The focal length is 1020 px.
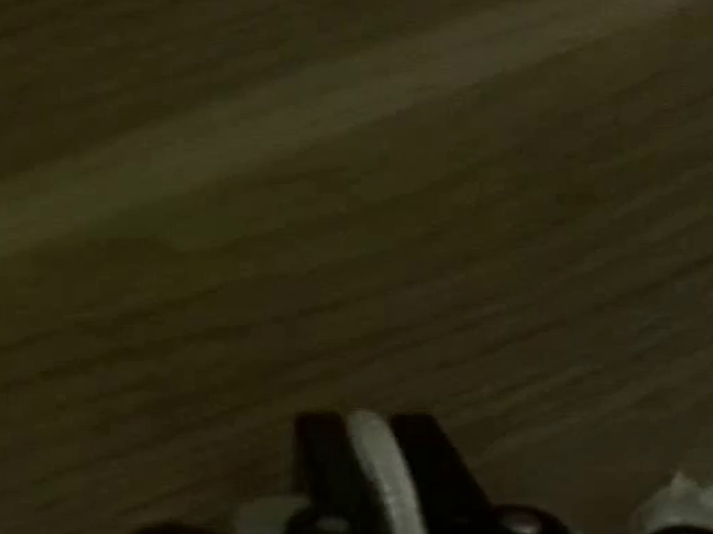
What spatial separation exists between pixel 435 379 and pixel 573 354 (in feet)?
0.09

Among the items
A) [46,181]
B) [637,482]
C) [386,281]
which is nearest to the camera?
[46,181]

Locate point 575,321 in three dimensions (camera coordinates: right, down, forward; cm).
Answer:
(4.1, 1.1, 20.4)

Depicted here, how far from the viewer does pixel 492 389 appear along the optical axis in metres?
0.20

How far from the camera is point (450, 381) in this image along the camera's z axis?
0.20 m

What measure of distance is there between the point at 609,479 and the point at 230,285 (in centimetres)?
8.9

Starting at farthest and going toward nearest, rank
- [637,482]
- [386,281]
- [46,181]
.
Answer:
[637,482] > [386,281] > [46,181]

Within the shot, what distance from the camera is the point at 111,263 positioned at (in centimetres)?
17.2

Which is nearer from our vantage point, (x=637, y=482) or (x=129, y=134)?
(x=129, y=134)

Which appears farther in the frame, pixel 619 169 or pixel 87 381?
pixel 619 169

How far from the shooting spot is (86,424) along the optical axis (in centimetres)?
17.5

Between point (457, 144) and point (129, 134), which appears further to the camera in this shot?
point (457, 144)

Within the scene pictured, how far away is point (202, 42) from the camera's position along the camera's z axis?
0.17 meters

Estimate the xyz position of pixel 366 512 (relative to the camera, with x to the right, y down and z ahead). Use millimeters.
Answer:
(1, 33, 134)

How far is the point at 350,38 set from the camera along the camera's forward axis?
18.0 cm

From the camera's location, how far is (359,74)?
182mm

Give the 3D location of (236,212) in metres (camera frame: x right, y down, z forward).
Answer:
(-0.021, -0.010, 0.178)

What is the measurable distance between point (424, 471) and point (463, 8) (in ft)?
0.27

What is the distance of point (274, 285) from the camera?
0.599 feet

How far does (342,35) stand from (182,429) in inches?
2.95

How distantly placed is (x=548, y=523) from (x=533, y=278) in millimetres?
74

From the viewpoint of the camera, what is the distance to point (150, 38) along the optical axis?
168mm
